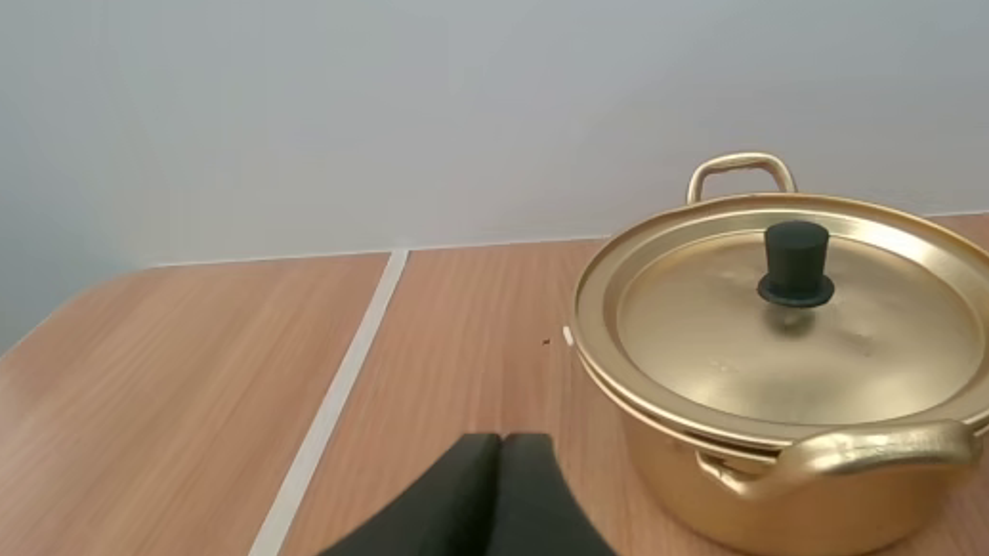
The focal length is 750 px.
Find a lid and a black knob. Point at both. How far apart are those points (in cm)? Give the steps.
Lid: at (755, 320), depth ~ 26.9 cm
Black knob: at (797, 243), depth ~ 26.5 cm
Difference in the image plane ~ 3.1 cm
Depth difference = 26.9 - 26.5 = 0.4 cm
Distance = sqrt(difference in the image plane**2 + depth difference**2) = sqrt(3.1**2 + 0.4**2) = 3.1 cm
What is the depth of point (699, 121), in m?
0.457
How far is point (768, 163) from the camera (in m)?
0.359
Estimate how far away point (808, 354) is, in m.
0.251
